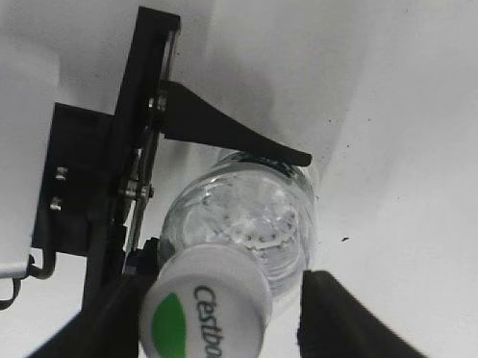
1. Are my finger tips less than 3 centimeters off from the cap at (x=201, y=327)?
Yes
